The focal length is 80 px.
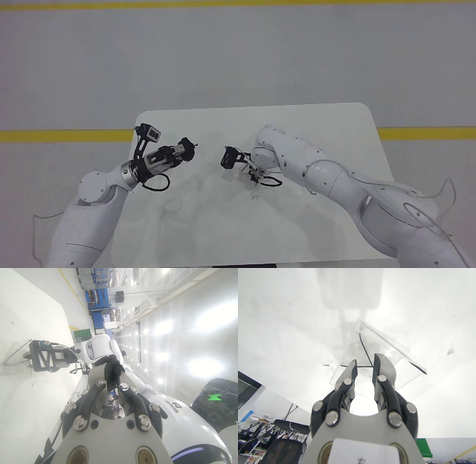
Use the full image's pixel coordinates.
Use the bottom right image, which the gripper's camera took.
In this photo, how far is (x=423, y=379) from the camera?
161 mm

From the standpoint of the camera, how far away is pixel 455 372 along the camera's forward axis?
0.14 metres

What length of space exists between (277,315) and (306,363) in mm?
83

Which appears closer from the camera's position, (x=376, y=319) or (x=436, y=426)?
(x=376, y=319)

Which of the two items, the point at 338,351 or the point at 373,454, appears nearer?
the point at 373,454

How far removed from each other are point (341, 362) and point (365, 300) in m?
0.10

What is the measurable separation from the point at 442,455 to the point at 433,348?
16.887 ft

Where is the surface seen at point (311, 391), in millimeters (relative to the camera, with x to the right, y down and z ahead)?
(-135, 81, 212)

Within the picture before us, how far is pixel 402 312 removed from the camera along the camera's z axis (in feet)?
0.33

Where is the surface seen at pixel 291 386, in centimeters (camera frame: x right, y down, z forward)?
(-18.2, 6.9, 20.7)

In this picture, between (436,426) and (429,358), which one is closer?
(429,358)

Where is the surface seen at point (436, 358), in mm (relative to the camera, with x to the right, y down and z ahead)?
(115, -2, 132)

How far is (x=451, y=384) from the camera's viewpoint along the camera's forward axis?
16.3cm

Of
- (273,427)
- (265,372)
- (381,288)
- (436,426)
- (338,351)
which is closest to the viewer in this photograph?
(381,288)

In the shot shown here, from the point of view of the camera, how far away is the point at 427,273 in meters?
0.08

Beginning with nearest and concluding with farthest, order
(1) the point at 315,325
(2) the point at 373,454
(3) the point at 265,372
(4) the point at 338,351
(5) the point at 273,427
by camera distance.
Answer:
(2) the point at 373,454 → (1) the point at 315,325 → (4) the point at 338,351 → (3) the point at 265,372 → (5) the point at 273,427

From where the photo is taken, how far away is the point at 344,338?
0.12 meters

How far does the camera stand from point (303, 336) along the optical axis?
0.12m

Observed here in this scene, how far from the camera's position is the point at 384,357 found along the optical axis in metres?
0.11

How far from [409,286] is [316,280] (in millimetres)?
97

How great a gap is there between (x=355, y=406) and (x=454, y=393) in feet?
0.79

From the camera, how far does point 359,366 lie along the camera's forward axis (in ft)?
0.50

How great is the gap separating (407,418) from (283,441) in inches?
84.75
